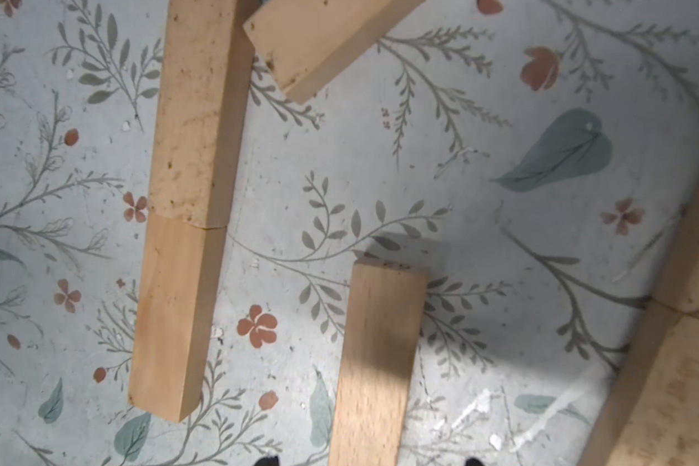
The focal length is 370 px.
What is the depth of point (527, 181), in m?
0.121
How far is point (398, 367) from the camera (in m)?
0.124
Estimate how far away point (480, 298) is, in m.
0.130
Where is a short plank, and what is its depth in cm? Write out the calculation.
Position in the image: (374, 373)
Opposite edges: (339, 367), (411, 380)
Span in the image = √((411 - 339)² + (380 - 367)²) = 73 px
Real span ≈ 2.5 cm
Distance = focal length × real span / span in the image = 370 × 2.5 / 73 = 12.7 cm
